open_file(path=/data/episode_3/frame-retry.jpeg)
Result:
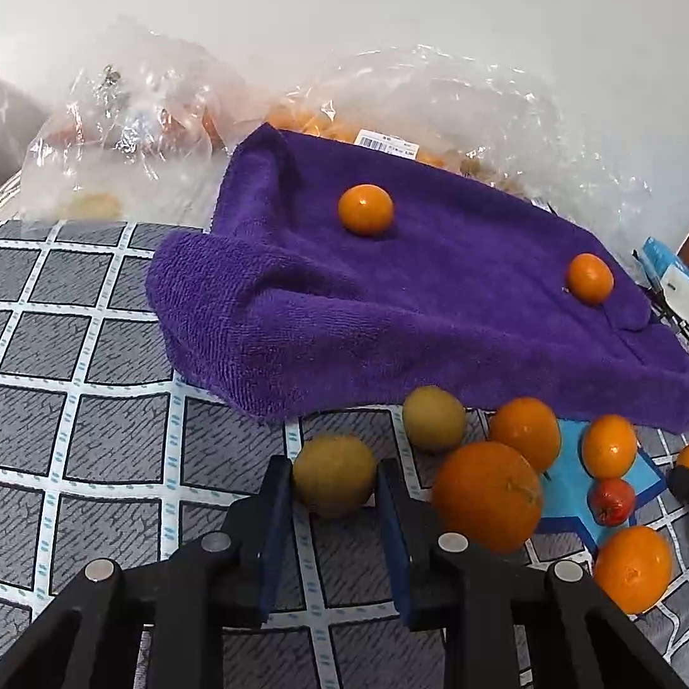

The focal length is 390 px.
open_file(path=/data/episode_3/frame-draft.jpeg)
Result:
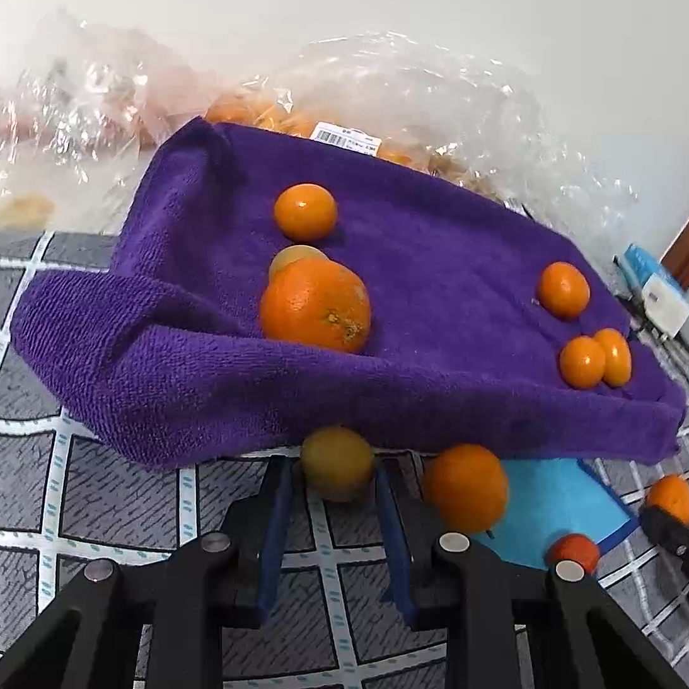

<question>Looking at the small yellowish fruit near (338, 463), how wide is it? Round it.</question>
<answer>About 2 cm.</answer>
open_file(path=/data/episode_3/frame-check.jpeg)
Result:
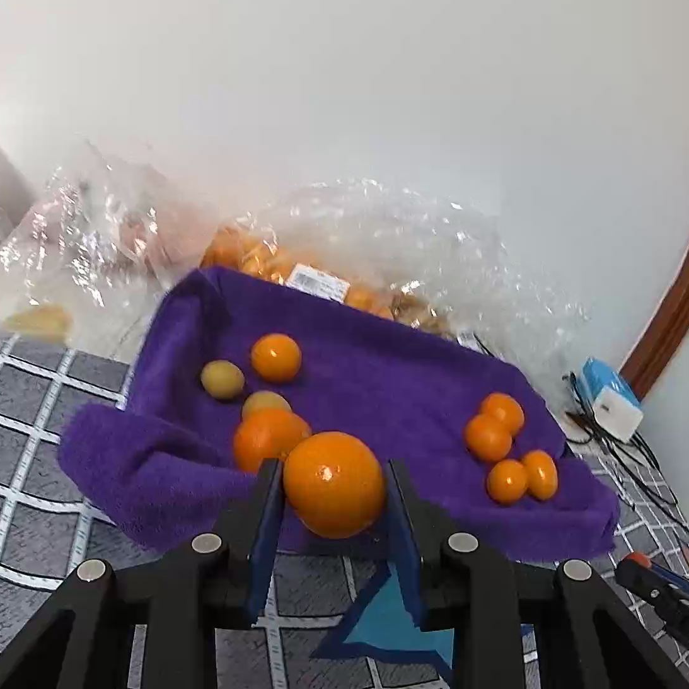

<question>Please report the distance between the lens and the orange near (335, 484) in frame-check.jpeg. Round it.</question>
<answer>About 10 cm.</answer>
